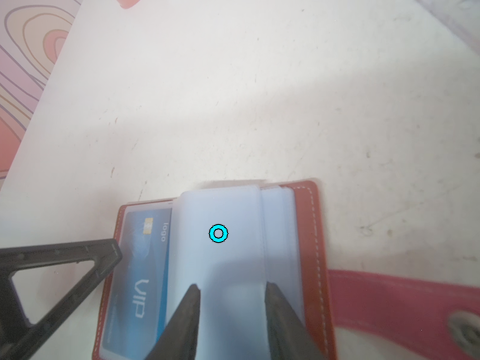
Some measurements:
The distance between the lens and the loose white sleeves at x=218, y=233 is 10.6 cm.
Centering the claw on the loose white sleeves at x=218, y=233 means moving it 0.4 cm to the left and 1.6 cm up.
